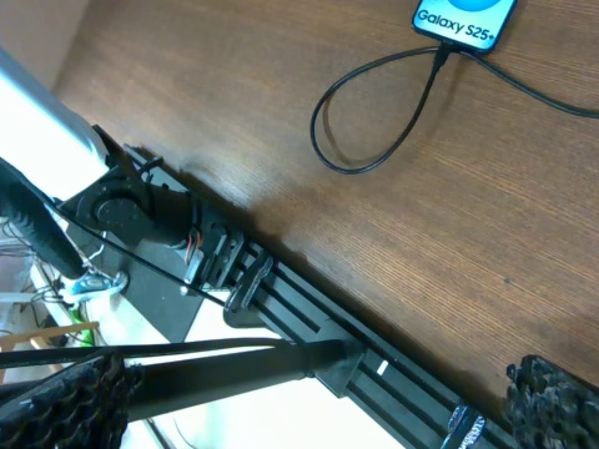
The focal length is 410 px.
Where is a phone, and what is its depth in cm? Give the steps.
Position in the image: (466, 23)
Edges: (413, 26), (504, 26)
Size in the image = 504 − 413 = 91 px
Actual size ≈ 8.0 cm
Depth = focal length × actual size / size in the image = 410 × 8.0 / 91 = 36.0 cm
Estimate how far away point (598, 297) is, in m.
0.275
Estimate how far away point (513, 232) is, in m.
0.311
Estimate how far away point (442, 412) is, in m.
0.306
